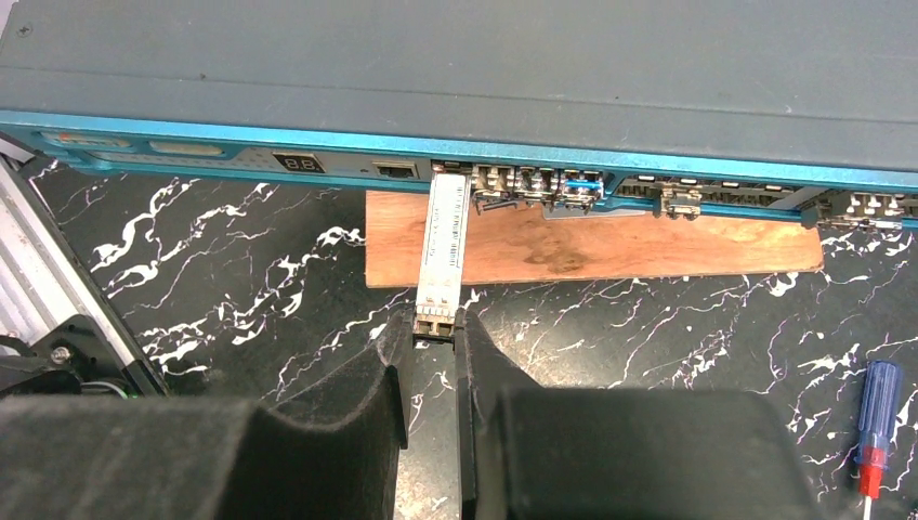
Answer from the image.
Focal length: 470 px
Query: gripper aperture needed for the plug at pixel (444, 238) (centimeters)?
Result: 1.3cm
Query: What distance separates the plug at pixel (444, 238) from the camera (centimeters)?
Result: 14.7cm
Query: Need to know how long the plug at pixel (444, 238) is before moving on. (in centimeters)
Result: 5.3cm
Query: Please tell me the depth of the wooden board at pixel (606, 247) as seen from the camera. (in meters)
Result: 0.448m
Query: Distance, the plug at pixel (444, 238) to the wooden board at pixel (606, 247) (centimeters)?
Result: 33.4cm
